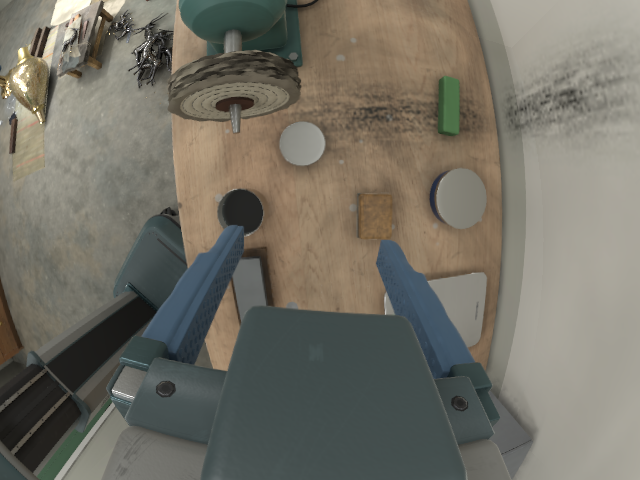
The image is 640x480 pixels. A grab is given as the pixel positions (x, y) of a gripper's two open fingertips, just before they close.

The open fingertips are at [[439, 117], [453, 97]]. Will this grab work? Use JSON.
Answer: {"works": false, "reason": "too_narrow"}

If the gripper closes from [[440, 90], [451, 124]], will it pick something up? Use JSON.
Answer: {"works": false, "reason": "too_narrow"}

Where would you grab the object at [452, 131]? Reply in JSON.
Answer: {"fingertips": [[429, 104], [462, 105]]}

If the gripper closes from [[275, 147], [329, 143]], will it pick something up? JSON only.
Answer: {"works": true}

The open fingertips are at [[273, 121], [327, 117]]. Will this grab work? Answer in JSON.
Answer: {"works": false, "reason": "slips"}

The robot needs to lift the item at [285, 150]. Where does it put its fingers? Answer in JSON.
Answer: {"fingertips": [[275, 145], [329, 142]]}

